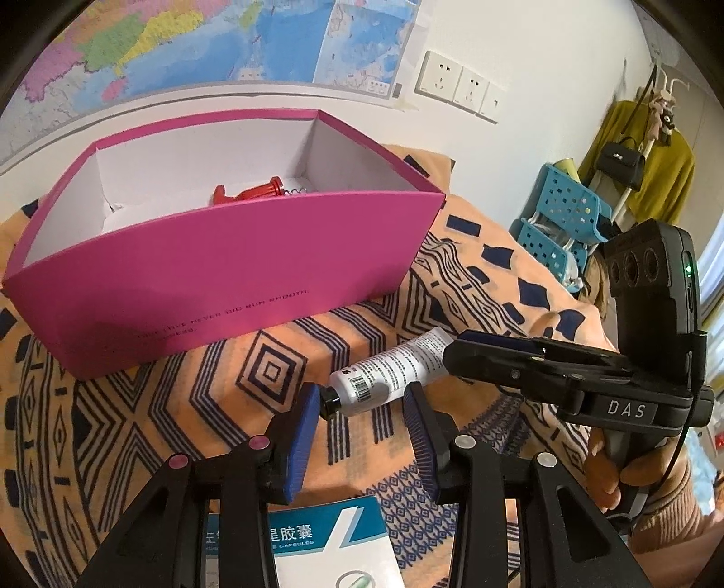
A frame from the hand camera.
Query: Quick sanity check: the orange patterned cloth near (150,421) more than 7 cm out from the camera? True or false?
Result: true
Query: Please tell me the depth of the white tube near (389,371) as seen from the camera. (Unit: centimetres) Use a full sentence.
Result: Measured from the camera, the white tube near (389,371) is 13.7 cm away.
Query: Which one's further back, the open pink box near (235,267) or point (214,362)? Use a full sentence.
Result: In terms of distance to the camera, between the open pink box near (235,267) and point (214,362) the larger belongs to point (214,362).
Query: How far off is point (389,429) from whoever took this picture in centimetres? Tell me briefly.
Result: Point (389,429) has a depth from the camera of 16.8 cm.
Query: Depth estimate for point (238,256), please. (Unit: centimetres) Tell me briefly.
Result: Point (238,256) sits 13.4 cm from the camera.
Query: Is point (215,167) farther from the camera than point (367,375), or is it the other way around? Use a full sentence.
Result: Comparing point (215,167) with point (367,375), the object at greater depth is point (215,167).
Query: Point (433,148) — depth in centimetres? Use a full sentence.
Result: Seen from the camera, point (433,148) lies at a depth of 45.6 cm.
Query: depth from camera for point (262,381)
(Unit: centimetres) Tell me briefly.
Result: The z-distance from the camera to point (262,381) is 16.9 cm.
